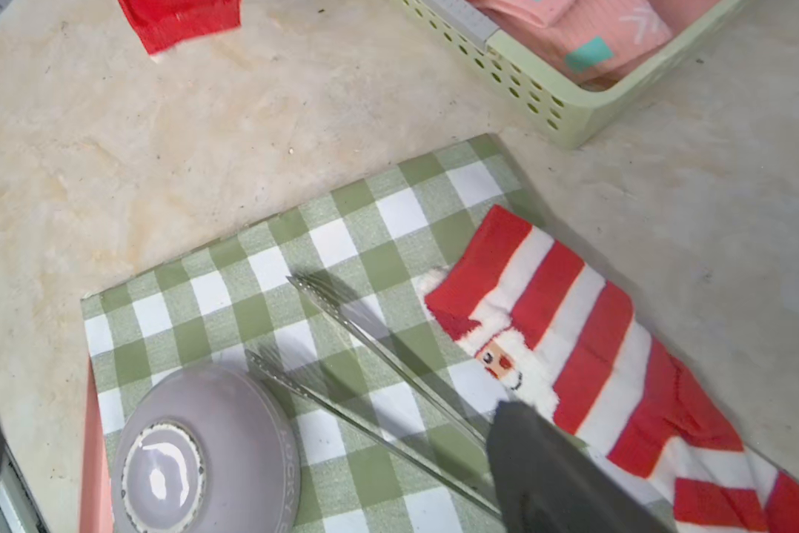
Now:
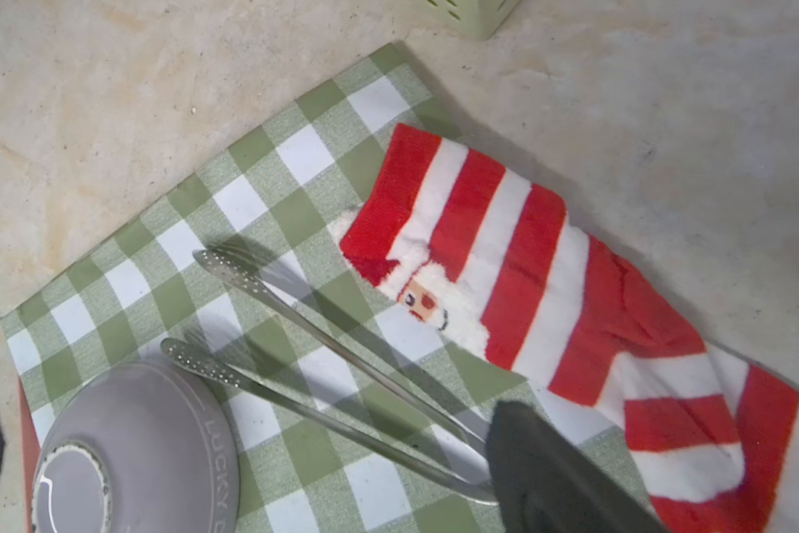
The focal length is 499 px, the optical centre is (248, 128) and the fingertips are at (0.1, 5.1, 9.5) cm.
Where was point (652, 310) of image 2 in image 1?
[702, 407]
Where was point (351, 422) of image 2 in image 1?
[416, 457]
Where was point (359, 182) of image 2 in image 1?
[447, 247]
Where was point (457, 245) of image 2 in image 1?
[537, 319]
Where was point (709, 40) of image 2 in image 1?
[766, 193]
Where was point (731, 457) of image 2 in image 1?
out of view
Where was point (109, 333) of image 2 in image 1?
[184, 334]
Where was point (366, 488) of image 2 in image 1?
[423, 518]
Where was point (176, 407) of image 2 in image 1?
[256, 412]
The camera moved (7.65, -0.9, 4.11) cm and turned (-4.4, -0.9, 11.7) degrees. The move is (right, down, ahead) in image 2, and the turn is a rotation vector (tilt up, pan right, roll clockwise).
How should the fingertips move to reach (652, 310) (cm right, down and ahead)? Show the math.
Match in image 1: (702, 407)
Lens distortion: small
Corrected for the turn = (702, 407) rotated by (4.4, 0.9, -11.7) degrees = (744, 267)
Shift in x = 744 − 652 = 92 px
Pixels from centre = 744 − 248 = 496 px
Depth = (focal length × move right − pixels from centre × move ahead) / shift = (499 × 7.65 − 496 × 4.11) / 92 = (3817.35 − 2038.56) / 92 = 1778.79 / 92 = 19.3 cm
Right of the camera ≈ 15.7 cm
Down from the camera ≈ 6.5 cm
From the fingertips = (right, down, depth) − fingertips = (15.7, 6.5, 19.3) − (0.1, 5.1, 9.5) = (15.6, 1.4, 9.8) cm
Would the fingertips close on that exact spot? no
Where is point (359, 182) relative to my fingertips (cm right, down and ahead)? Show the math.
Match in image 1: (447, 247)
Lens distortion: small
Corrected for the turn = (447, 247) rotated by (4.4, 0.9, -11.7) degrees = (470, 165)
Shift in x = 470 − 359 = 111 px
Pixels from centre = 470 − 248 = 222 px
Depth = (focal length × move right − pixels from centre × move ahead) / shift = (499 × 7.65 − 222 × 4.11) / 111 = (3817.35 − 912.42) / 111 = 2904.93 / 111 = 26.2 cm
Right of the camera ≈ 5.9 cm
Down from the camera ≈ 2.6 cm
From the fingertips = (right, down, depth) − fingertips = (5.9, 2.6, 26.2) − (0.1, 5.1, 9.5) = (5.8, -2.5, 16.7) cm
Would the fingertips close on that exact spot? no
